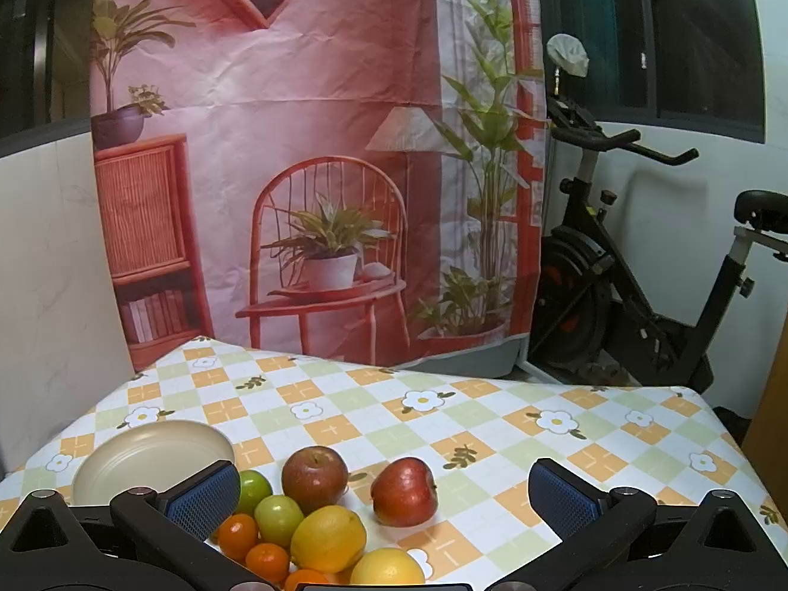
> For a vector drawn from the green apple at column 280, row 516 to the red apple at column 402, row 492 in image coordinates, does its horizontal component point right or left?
right
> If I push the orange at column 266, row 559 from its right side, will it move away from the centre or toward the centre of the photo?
away from the centre
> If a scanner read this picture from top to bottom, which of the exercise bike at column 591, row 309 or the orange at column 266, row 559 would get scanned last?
the orange
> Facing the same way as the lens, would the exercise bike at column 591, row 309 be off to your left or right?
right
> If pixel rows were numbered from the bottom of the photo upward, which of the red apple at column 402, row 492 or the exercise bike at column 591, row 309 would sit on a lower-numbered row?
the red apple
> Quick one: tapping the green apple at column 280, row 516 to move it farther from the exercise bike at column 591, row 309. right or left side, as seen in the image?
right
